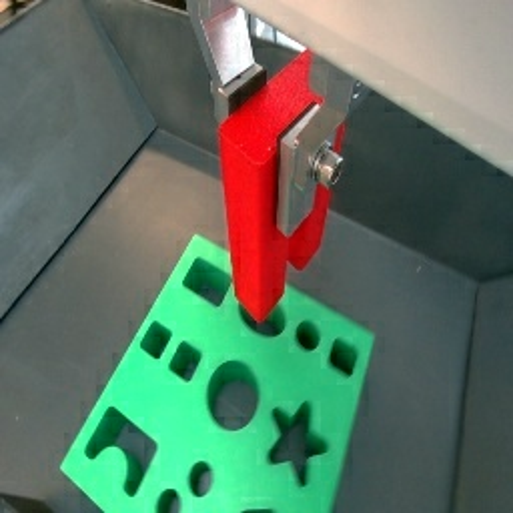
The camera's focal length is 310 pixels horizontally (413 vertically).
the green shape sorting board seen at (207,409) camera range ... 0.303 meters
